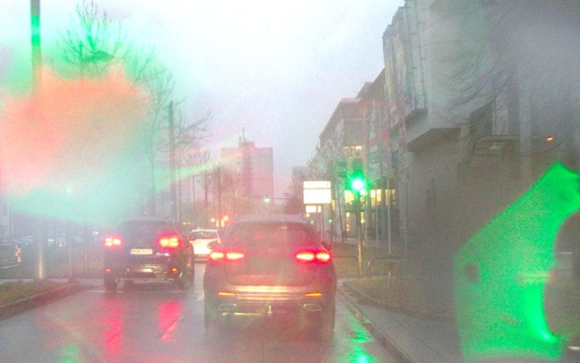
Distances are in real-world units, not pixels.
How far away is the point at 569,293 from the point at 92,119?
22.7 meters

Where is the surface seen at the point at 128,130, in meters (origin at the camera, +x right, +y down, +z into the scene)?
(-8.11, -2.46, 45.62)

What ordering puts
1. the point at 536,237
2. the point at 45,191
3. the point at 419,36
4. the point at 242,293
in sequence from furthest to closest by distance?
the point at 536,237 > the point at 45,191 > the point at 419,36 > the point at 242,293

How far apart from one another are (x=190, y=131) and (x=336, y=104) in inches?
848

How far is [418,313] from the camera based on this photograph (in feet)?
47.2

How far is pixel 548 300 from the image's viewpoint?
583 inches

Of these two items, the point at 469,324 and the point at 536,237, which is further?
the point at 536,237

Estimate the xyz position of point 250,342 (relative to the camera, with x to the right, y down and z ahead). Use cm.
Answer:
(-52, 200, 1169)

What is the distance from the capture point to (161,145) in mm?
46581

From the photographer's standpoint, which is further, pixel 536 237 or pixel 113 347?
pixel 536 237

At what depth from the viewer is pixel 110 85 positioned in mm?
31752

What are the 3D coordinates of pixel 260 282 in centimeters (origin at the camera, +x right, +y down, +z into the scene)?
(-39, 126, 1179)

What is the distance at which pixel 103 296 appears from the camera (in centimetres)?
1955

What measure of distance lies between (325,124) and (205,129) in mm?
20602

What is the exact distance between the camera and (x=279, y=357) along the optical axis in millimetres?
11657

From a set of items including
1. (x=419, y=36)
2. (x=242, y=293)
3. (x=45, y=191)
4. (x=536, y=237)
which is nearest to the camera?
(x=242, y=293)

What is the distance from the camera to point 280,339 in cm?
1172

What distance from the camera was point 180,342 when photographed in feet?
38.4

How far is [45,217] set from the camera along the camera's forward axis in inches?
837

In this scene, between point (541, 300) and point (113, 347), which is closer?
point (113, 347)

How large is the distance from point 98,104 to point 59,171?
10727 millimetres

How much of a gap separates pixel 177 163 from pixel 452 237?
32453mm

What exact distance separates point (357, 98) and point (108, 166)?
35563 mm
